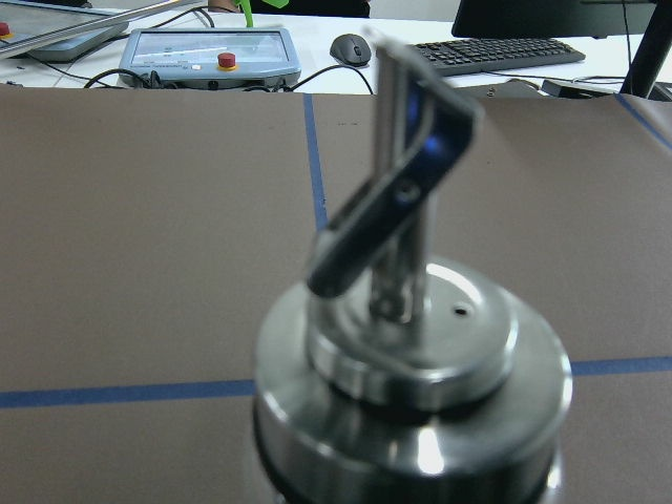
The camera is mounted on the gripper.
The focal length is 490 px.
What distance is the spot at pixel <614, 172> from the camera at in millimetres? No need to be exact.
~487 millimetres.
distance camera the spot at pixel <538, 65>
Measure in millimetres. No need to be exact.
~1002 millimetres.
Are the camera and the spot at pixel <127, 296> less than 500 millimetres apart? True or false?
True.
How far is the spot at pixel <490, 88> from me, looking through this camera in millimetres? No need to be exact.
~725 millimetres.
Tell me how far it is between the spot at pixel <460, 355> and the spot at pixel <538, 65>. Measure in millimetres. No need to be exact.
~1031 millimetres.
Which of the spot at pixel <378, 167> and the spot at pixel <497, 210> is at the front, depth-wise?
The spot at pixel <378, 167>.
